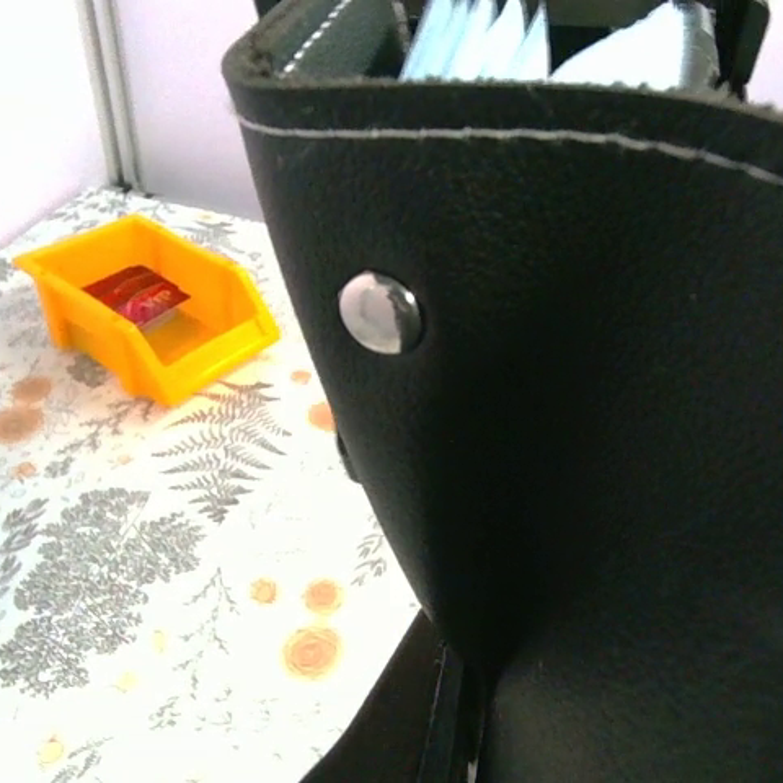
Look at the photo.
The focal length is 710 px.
more distant: the black cover at [757, 441] or the orange bin: The orange bin.
the orange bin physical width: 16 cm.
